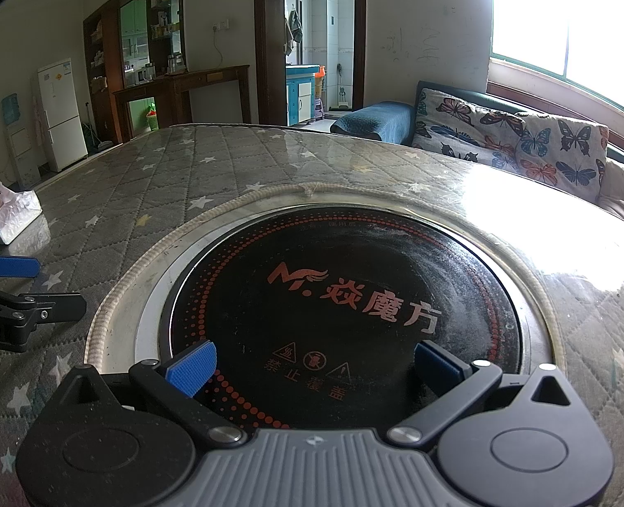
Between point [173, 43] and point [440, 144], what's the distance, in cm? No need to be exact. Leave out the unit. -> 297
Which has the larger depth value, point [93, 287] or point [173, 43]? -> point [173, 43]
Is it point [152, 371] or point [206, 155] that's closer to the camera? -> point [152, 371]
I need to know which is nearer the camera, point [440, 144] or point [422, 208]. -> point [422, 208]
